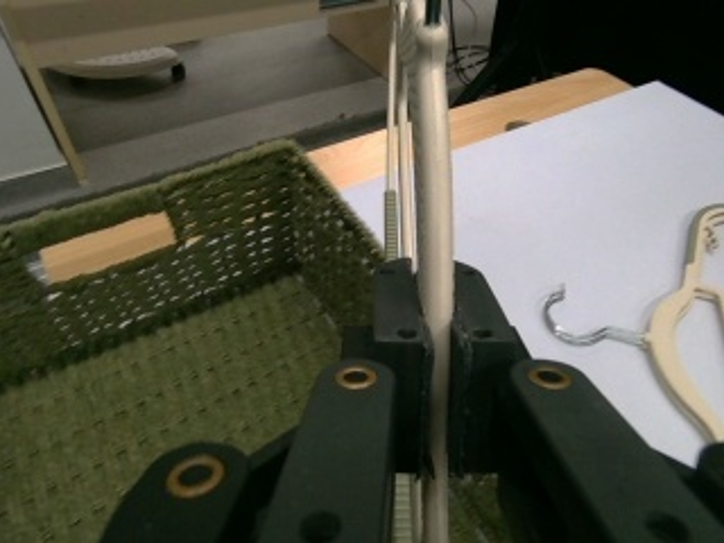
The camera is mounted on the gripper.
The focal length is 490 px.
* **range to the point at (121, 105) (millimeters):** 1672
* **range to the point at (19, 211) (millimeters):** 1305
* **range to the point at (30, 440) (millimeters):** 302
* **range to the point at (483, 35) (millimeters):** 1994
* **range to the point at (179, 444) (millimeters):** 306
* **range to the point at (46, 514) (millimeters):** 277
